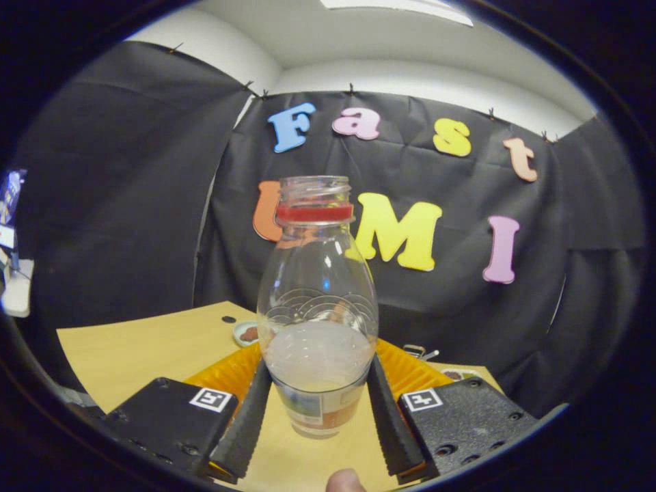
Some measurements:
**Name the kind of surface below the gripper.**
It is a light, wood-coloured tabletop.

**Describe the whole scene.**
A gripper with black jaws holds a clear, open plastic bottle with some cloudy liquid in its lower part. Behind it, black cloth covers the walls, and colourful letters are fixed to it. A light wood-coloured surface lies below, with a few small items on it.

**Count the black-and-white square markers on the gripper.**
Two markers

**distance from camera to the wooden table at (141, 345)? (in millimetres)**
415 mm

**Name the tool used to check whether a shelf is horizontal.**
A spirit level

